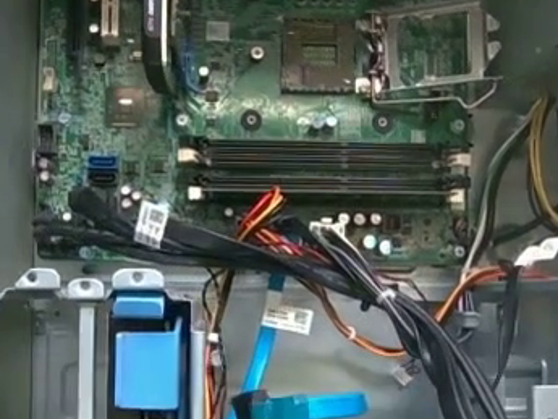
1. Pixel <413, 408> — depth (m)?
0.376 m or so.
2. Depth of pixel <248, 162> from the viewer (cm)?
Roughly 35.9 cm.
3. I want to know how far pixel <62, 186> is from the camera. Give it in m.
Estimated at 0.358 m.
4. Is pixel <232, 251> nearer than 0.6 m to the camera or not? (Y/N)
Y
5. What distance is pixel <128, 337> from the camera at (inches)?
8.4 in, roughly.
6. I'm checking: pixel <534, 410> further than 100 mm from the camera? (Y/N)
Y
